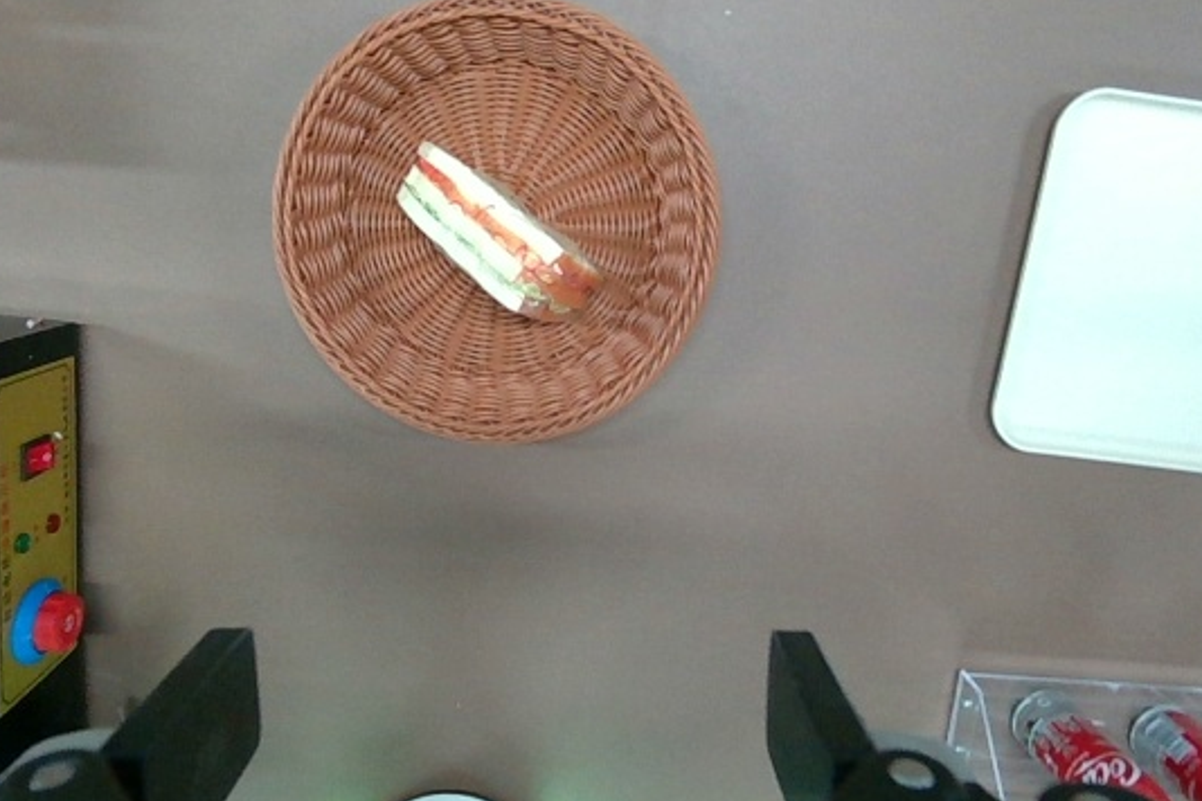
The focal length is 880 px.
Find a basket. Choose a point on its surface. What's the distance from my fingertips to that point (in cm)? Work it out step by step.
Where the fingertips would meet: pixel (519, 644), depth ≈ 16.3 cm
Basket: pixel (343, 295), depth ≈ 60.9 cm
Ahead = object depth − fingertip depth = 60.9 − 16.3 = 44.6 cm
Right of the fingertips ≈ -15.6 cm
Down from the fingertips ≈ -10.0 cm
Total distance = √(ahead² + right² + down²) = √(44.6² + (-15.6)² + (-10.0)²) = 48.3 cm
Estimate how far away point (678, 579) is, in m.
0.679
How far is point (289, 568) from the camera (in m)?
0.672
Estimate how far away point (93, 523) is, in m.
0.662
